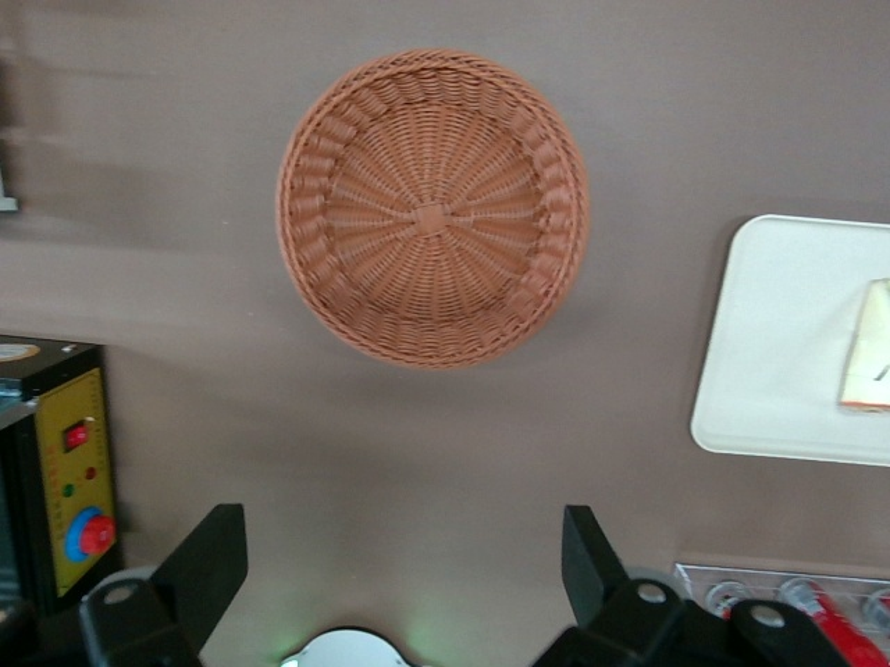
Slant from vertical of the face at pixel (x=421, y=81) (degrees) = 28
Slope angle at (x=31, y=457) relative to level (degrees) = 81
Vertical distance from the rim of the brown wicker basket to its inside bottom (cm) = 4.8
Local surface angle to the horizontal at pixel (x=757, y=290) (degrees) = 0
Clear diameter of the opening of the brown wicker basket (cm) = 27.6
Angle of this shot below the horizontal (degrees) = 75
